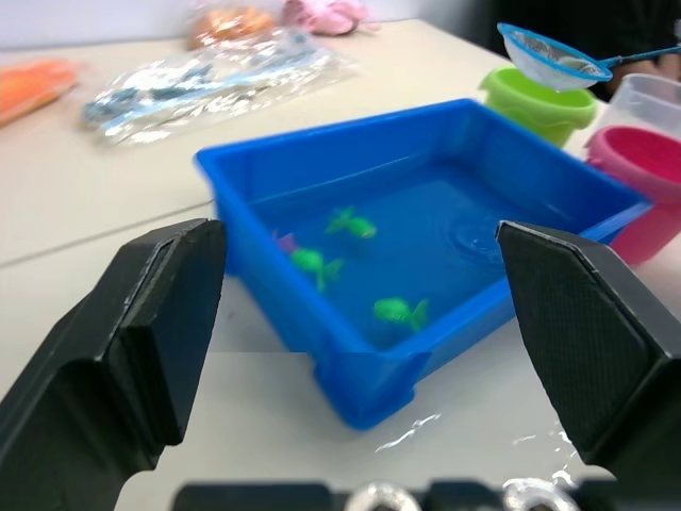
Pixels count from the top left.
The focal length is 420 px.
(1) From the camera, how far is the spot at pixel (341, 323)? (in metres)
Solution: ~0.197m
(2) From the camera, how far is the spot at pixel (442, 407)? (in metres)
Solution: ~0.247m
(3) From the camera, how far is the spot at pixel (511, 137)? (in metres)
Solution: ~0.390m
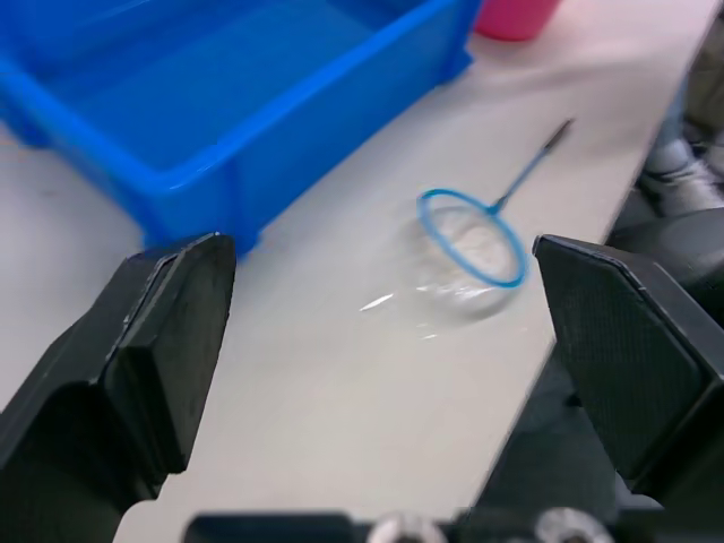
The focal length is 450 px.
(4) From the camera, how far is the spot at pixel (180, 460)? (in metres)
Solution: ~0.068m
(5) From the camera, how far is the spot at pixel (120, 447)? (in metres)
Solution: ~0.060m
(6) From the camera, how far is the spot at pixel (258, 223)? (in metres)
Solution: ~0.241m
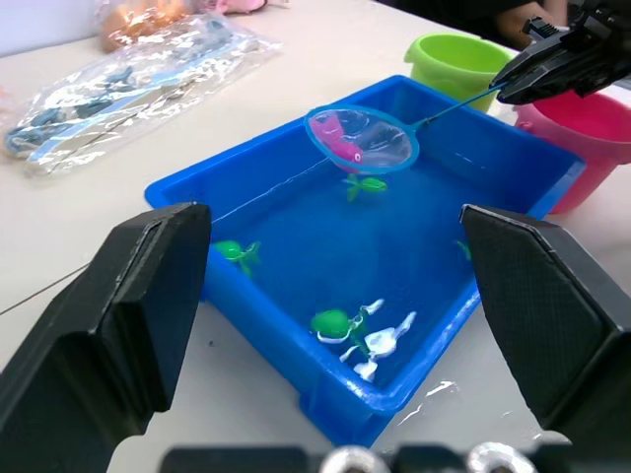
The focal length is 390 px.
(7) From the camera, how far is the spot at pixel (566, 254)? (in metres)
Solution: ~0.066m
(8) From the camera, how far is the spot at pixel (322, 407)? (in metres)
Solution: ~0.211m
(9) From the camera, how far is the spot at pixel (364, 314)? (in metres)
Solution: ~0.263m
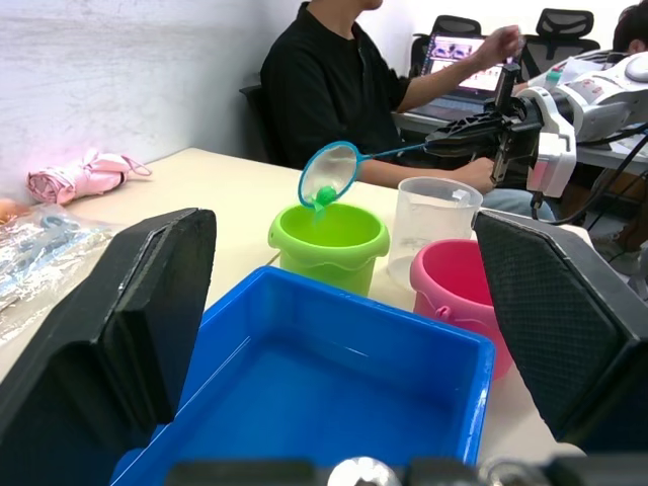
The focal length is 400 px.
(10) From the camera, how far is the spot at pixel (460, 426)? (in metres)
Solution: ~0.240m
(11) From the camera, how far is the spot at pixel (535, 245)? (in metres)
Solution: ~0.074m
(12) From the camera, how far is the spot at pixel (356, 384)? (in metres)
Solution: ~0.328m
